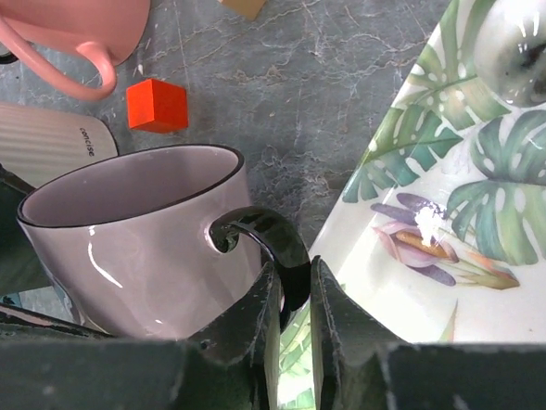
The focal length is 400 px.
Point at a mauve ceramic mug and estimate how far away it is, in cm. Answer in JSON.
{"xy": [133, 223], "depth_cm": 13.5}
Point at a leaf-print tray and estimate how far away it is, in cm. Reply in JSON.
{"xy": [508, 236], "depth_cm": 14.7}
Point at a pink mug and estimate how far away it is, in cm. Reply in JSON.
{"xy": [90, 28], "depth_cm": 24.9}
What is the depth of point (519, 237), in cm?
14.5
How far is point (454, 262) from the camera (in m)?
0.16
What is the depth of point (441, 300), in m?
0.16
